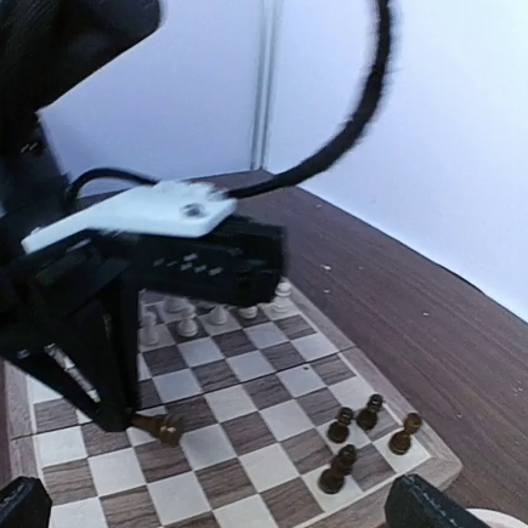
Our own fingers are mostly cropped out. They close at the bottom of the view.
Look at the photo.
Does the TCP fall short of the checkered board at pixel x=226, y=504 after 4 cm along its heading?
yes
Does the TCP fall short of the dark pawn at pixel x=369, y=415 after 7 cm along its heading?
yes
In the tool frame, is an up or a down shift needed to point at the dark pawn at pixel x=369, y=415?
To aim directly at the dark pawn at pixel x=369, y=415, the end effector must shift, in its own frame, down.
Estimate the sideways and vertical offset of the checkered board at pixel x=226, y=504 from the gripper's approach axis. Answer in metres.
It's 0.006 m to the right and 0.120 m down.
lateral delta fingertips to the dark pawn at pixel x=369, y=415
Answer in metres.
0.109 m to the right, roughly.
